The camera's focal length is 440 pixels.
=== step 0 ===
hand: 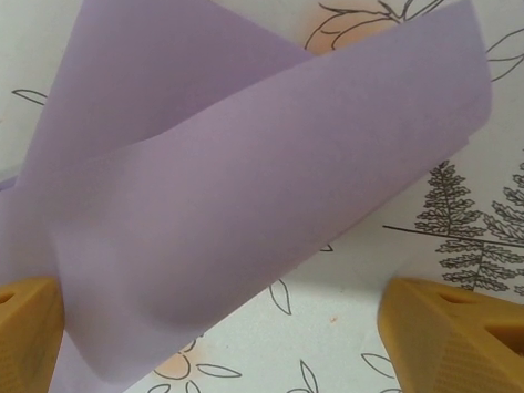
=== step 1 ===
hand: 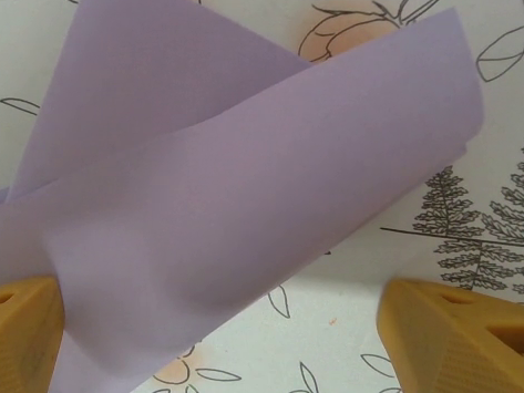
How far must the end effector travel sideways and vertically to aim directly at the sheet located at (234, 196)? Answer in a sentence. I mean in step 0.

You'd go 0.1 cm right and 2.8 cm up.

